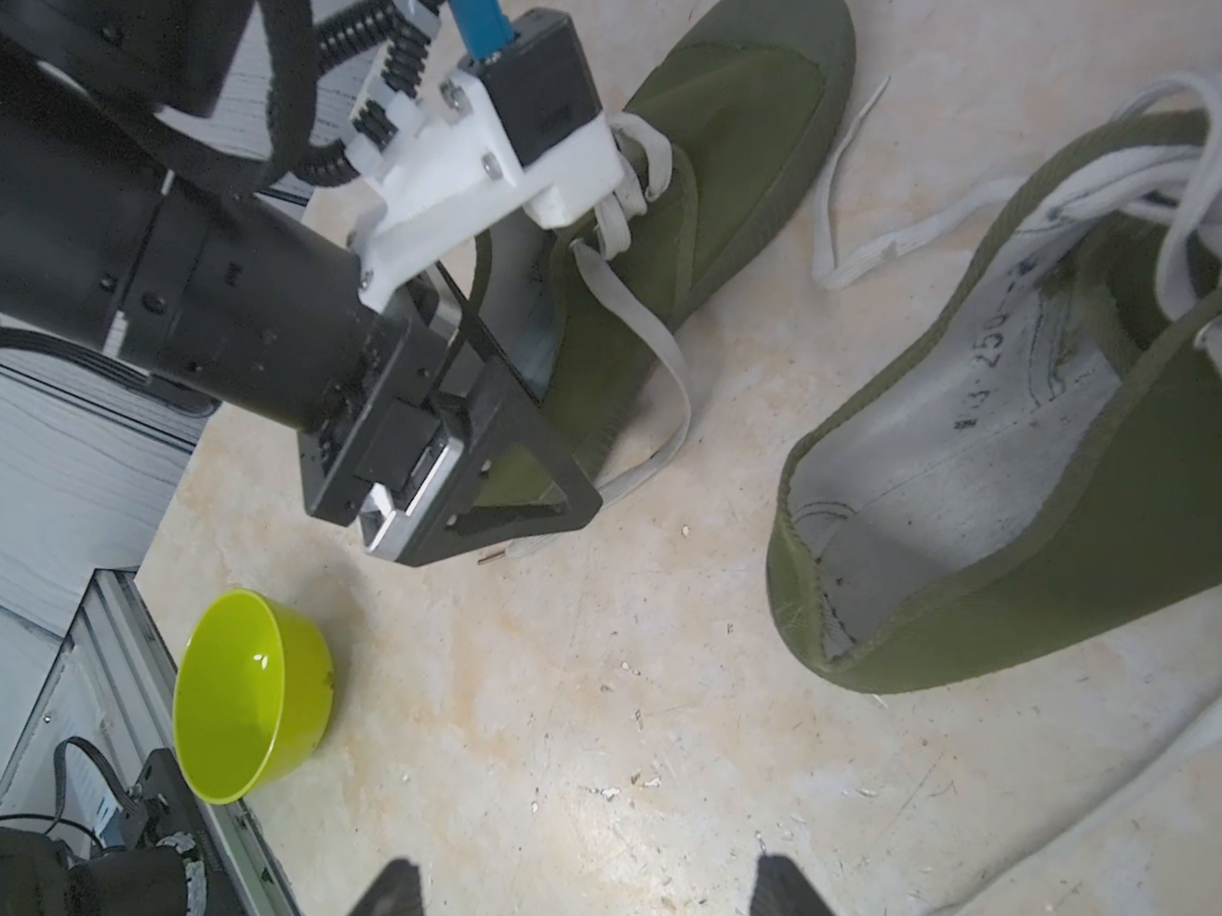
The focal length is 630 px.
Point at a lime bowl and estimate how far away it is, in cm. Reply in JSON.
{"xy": [254, 694], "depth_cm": 40.7}
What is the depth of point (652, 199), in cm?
24.5
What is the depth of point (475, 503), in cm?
20.8
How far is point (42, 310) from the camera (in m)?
0.149
